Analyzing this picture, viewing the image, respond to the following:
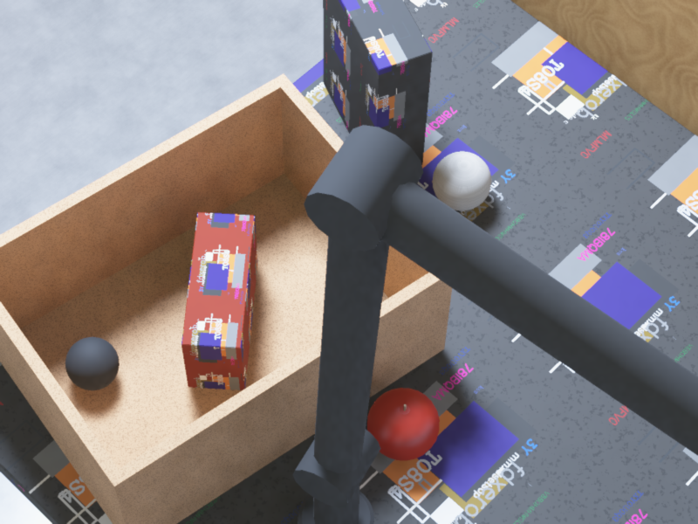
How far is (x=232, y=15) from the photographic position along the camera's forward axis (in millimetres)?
3133

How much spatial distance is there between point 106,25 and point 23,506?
95.3 cm

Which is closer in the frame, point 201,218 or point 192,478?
point 192,478

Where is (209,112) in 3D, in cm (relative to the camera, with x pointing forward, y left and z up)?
(302.1, 24.9, 26.8)

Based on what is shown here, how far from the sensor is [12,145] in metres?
2.98

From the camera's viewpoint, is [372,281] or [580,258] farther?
[580,258]

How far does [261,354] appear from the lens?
1.83 m

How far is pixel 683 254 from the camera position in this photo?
1.90 meters

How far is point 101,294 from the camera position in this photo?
1.86 meters

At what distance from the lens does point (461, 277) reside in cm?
114.3

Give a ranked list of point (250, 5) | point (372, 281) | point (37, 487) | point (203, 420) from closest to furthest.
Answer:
point (372, 281)
point (203, 420)
point (37, 487)
point (250, 5)

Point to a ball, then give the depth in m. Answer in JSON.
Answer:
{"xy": [461, 181], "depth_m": 1.875}

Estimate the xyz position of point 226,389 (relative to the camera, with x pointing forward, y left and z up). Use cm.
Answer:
(180.4, 13.1, -13.6)

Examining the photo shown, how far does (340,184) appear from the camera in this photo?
3.698 feet

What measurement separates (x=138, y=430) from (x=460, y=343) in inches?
14.18

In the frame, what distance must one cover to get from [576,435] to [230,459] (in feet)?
1.22

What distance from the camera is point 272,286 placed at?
1.87m

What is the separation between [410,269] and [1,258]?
420 mm
